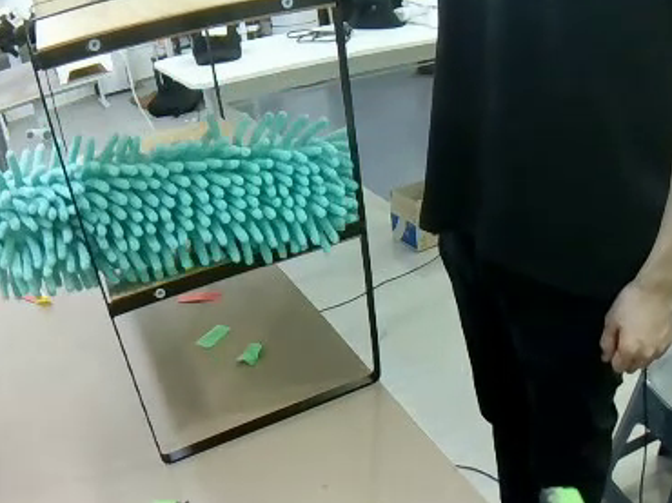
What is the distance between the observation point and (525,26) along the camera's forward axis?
59.9cm

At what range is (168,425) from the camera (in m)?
0.562

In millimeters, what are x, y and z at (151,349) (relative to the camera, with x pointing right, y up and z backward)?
(-196, -102, -673)

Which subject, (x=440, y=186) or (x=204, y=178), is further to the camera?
(x=440, y=186)

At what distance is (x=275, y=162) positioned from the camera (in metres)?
0.482

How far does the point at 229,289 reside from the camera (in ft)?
2.510

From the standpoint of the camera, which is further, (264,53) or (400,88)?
(400,88)

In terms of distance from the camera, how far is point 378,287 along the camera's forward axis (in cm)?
238.9

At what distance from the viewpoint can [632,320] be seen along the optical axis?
1.954 ft

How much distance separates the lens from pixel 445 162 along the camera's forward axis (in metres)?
0.796

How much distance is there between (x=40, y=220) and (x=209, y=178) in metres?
0.123

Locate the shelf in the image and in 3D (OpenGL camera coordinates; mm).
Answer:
(206, 8), at (-89, 170, -429)

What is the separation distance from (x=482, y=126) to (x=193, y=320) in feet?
1.272

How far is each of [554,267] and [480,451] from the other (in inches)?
42.14

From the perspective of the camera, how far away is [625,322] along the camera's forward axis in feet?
1.969

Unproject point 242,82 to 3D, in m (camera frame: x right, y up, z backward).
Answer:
(-0.278, 0.510, -1.913)

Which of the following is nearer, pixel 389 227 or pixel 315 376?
pixel 315 376

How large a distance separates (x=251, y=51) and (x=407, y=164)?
141.2 centimetres
